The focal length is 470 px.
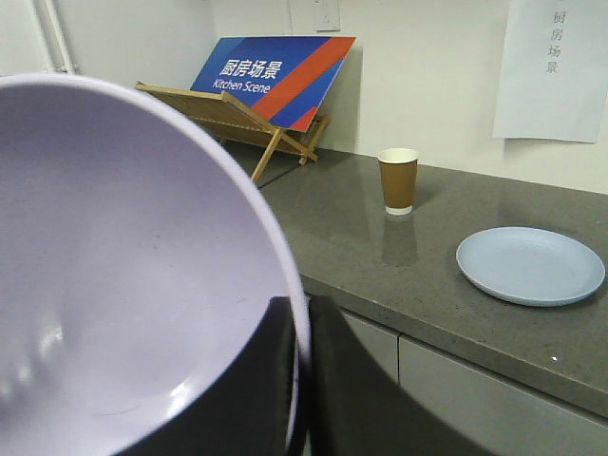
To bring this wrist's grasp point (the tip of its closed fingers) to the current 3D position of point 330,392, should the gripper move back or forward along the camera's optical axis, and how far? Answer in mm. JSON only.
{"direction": "back", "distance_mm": 43}

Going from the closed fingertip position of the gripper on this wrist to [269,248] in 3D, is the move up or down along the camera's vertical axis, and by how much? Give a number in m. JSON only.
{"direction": "up", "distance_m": 0.019}

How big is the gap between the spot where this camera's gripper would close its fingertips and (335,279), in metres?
0.732

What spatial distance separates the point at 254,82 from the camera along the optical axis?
1.398 meters

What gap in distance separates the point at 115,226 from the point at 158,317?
3.4 centimetres

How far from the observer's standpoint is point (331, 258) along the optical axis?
0.912 meters

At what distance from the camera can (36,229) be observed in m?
0.154

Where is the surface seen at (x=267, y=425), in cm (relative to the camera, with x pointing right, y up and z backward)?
(-0.5, -2.9, -6.5)

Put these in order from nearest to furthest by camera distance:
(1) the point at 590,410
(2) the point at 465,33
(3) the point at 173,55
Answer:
(1) the point at 590,410 < (2) the point at 465,33 < (3) the point at 173,55

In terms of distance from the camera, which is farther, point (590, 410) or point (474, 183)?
point (474, 183)

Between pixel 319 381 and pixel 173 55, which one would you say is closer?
pixel 319 381

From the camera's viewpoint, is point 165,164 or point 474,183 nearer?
point 165,164

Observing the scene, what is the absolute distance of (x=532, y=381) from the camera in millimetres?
640

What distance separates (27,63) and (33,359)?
132.4cm

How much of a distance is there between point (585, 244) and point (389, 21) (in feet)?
2.118

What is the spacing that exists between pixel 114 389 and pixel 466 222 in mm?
925

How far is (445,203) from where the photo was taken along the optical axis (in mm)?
1073

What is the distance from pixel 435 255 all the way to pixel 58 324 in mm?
804

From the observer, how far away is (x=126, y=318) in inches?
6.15

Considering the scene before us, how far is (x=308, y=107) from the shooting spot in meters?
1.159

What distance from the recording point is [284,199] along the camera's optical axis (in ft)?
3.529

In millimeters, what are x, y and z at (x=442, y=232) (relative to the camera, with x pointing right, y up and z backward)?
(286, -40, -961)

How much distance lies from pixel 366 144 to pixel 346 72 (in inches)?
9.73

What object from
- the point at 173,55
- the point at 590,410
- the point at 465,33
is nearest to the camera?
the point at 590,410

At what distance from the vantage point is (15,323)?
5.75 inches

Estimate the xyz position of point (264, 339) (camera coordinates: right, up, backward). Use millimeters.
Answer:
(-7, -25, -92)

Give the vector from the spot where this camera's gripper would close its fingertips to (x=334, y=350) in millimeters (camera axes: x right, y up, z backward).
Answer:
(6, 4, 31)
